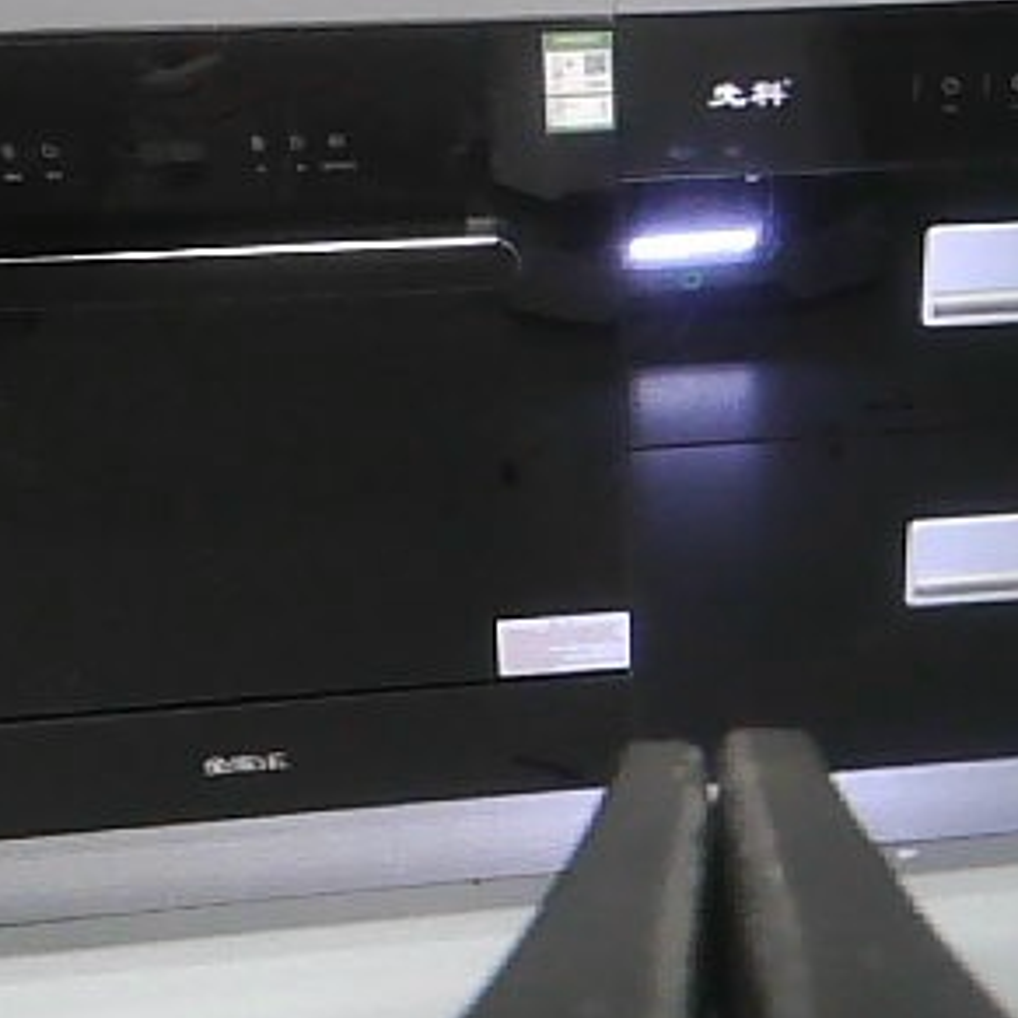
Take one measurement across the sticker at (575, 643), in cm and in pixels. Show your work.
Physical size ≈ 9.8 cm
Edges: (496, 650), (629, 639)
Size in pixels = √((629 - 496)² + (650 - 639)²) = 133 px
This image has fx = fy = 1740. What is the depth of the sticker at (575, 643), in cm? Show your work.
Depth = focal length × physical size / size in pixels = 1740 × 9.8 / 133 = 128.2 cm
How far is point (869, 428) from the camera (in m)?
1.245
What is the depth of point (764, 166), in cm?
114.1
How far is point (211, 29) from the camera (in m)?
1.052
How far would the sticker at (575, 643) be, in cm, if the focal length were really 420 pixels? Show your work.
Depth = focal length × physical size / size in pixels = 420 × 9.8 / 133 = 30.9 cm
